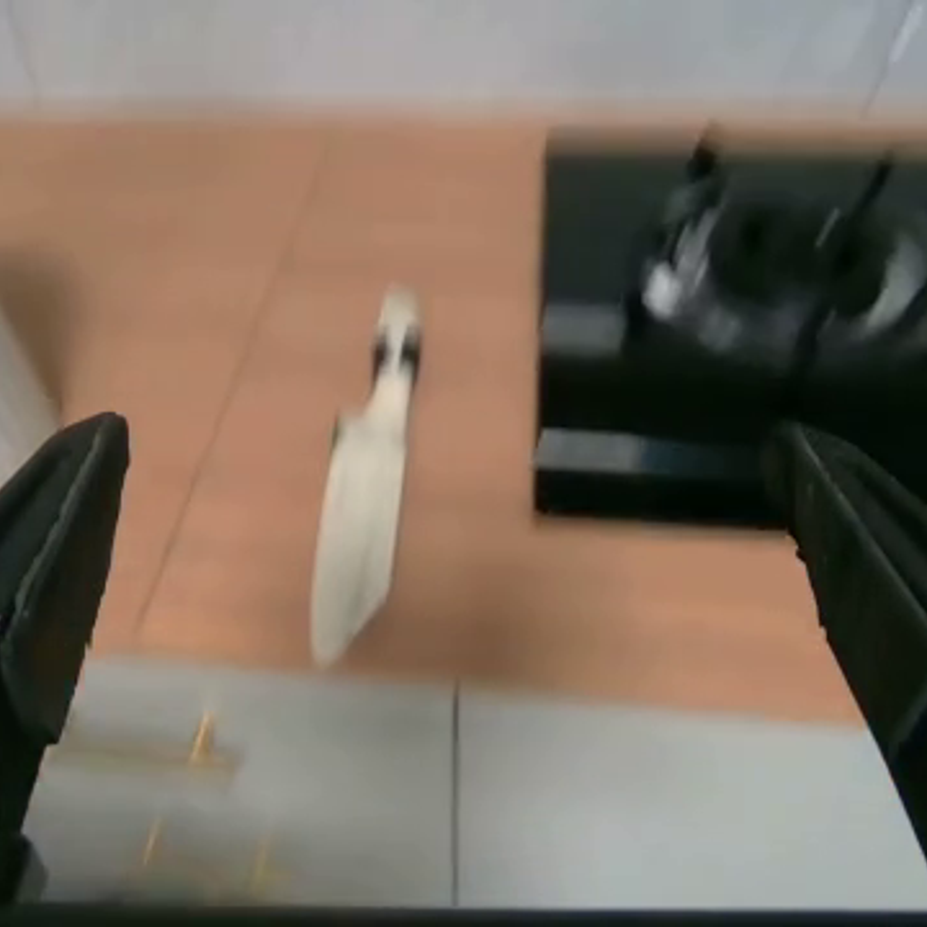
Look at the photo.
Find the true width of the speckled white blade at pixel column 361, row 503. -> Roughly 4.1 cm.
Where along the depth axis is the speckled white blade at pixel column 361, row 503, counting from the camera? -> Around 44.5 cm.
